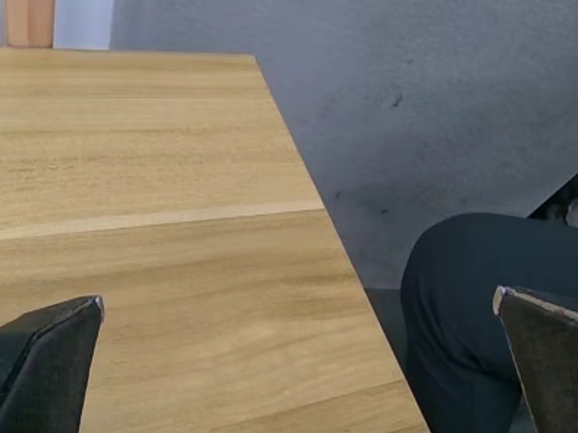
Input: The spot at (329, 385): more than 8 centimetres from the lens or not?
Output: yes
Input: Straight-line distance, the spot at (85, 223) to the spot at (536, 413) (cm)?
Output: 18 centimetres
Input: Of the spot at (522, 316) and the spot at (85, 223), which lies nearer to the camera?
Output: the spot at (522, 316)
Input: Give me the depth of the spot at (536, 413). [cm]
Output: 10 centimetres
